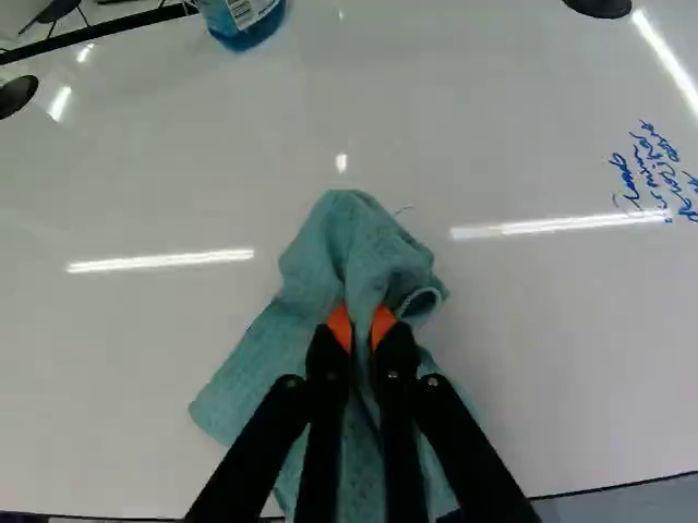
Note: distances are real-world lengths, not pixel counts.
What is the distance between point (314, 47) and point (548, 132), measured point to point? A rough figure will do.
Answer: 0.29 meters.
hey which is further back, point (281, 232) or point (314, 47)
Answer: Point (314, 47).
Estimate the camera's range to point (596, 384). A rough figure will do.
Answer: 0.18 meters.
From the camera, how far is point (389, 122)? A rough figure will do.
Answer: 0.27 meters.
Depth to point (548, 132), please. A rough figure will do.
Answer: 0.26 meters.
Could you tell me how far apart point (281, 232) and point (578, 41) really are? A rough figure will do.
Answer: 0.41 meters.
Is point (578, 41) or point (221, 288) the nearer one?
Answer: Point (221, 288).
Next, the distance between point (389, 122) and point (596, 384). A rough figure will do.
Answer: 0.29 meters.
